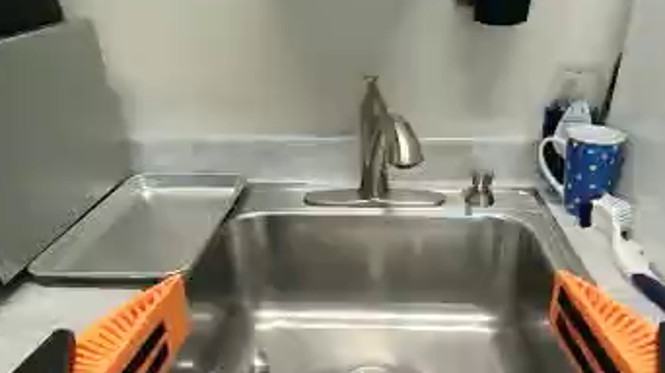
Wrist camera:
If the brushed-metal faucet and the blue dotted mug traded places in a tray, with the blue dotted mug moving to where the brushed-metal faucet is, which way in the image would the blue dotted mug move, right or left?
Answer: Left.
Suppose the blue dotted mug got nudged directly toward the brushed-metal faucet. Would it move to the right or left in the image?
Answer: Left.
